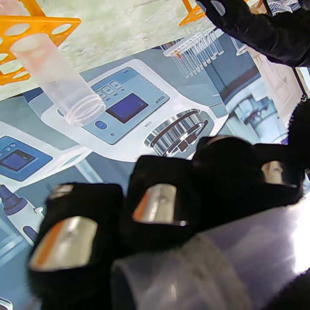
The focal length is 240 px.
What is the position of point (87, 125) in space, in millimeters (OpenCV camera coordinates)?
(-178, -79, 689)

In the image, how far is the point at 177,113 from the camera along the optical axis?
2.971 feet

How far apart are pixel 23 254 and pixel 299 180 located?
1.974 feet

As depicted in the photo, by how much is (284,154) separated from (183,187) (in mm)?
38

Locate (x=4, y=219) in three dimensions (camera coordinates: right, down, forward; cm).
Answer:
(-30.0, 13.1, 54.2)

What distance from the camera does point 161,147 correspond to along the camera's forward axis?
0.806 metres

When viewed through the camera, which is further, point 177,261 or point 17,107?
point 17,107

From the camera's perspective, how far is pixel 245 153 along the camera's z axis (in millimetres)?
72

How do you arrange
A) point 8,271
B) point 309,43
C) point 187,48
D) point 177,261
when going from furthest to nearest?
point 187,48
point 8,271
point 309,43
point 177,261

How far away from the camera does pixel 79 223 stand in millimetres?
70

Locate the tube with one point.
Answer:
(227, 258)

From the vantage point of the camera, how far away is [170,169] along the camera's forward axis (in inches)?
2.90

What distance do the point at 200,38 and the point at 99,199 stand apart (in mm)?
1221

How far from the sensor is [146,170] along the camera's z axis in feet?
0.246

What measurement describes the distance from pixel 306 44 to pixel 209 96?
92.2 cm

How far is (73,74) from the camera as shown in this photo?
0.195 metres

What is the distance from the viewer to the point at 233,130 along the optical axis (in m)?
1.110

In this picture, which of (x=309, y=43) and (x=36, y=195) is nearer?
(x=309, y=43)
